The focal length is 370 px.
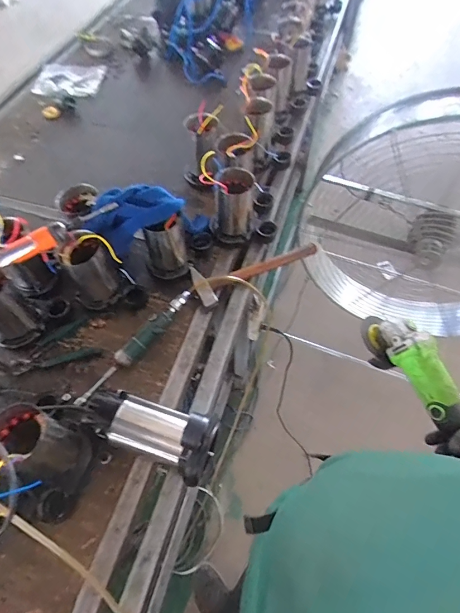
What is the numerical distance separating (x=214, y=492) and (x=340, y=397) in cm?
63.5

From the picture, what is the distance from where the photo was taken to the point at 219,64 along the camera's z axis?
1.433 metres

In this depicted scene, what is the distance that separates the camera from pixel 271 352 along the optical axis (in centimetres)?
160.5

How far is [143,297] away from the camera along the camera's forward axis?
2.821ft

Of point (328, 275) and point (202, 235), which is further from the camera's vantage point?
point (328, 275)

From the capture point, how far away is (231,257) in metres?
0.955

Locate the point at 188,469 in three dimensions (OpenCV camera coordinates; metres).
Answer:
(-0.068, 0.268, 0.605)

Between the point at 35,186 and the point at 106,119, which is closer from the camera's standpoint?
the point at 35,186

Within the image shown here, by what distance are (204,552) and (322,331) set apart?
1.070 meters

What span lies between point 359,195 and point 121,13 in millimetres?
1412

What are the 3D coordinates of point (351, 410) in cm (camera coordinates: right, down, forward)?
(51.4, 44.0, 155.3)

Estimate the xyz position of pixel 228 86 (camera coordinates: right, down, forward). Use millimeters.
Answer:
(-6, -885, 1474)

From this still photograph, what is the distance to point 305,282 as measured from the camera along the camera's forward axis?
1660 millimetres

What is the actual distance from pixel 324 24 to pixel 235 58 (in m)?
0.525

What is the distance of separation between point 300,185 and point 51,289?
5.620 feet

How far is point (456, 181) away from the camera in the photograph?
962mm

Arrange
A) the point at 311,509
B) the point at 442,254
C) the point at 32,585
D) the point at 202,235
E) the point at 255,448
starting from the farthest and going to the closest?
1. the point at 255,448
2. the point at 442,254
3. the point at 202,235
4. the point at 32,585
5. the point at 311,509

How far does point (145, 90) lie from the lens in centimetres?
142.3

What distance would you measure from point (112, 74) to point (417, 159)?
1.189 m

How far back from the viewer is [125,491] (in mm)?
652

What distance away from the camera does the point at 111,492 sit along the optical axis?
661mm

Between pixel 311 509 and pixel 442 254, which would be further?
pixel 442 254

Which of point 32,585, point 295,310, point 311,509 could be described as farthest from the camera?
point 295,310
